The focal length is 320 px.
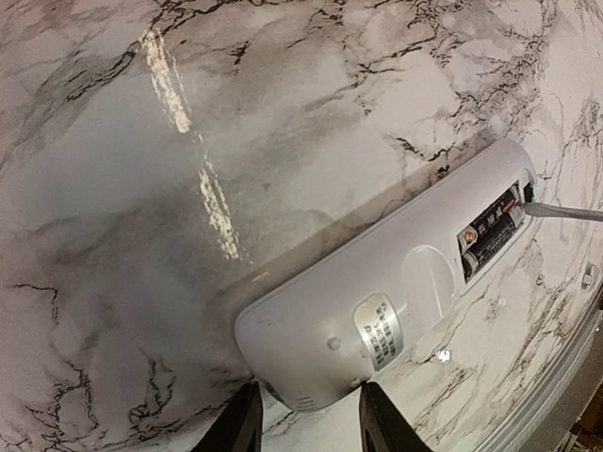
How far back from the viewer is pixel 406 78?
0.101 m

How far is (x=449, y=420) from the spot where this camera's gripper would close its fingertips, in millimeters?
125

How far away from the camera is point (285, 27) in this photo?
0.080 metres

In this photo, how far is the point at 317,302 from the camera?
0.081 meters

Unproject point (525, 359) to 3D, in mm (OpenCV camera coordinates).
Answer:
(167, 97, 192)

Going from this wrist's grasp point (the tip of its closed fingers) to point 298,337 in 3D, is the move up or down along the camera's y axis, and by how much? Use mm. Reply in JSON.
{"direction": "up", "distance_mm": 26}

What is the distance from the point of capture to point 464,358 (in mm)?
147

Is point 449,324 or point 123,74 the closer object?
point 123,74

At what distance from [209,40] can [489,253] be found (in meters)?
0.116

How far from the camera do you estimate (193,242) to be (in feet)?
0.269

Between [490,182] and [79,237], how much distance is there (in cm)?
13.3

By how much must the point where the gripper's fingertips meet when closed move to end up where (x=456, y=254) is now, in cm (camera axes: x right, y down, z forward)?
(4.8, -4.6, 0.3)

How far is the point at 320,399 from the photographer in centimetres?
8.4

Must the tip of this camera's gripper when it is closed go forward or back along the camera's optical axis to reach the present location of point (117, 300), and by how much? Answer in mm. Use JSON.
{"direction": "back", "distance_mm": 18}

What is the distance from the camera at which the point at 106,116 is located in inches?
2.61

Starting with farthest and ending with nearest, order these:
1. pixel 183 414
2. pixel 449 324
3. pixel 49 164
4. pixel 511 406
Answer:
pixel 511 406 → pixel 449 324 → pixel 183 414 → pixel 49 164

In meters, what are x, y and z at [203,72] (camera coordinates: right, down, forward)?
(-0.028, -0.043, 0.074)

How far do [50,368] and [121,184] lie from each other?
0.201ft

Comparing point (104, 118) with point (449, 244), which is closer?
point (104, 118)

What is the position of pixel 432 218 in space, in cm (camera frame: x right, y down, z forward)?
(4.0, -0.4, 9.6)

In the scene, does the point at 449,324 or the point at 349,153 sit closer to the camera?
the point at 349,153

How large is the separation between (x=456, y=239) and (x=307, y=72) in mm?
70

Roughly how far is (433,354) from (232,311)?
99 mm

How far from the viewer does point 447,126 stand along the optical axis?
0.112 meters

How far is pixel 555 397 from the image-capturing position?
0.270 m

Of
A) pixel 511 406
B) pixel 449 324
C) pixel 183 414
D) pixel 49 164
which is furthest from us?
pixel 511 406

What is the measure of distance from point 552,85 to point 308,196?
0.189 m
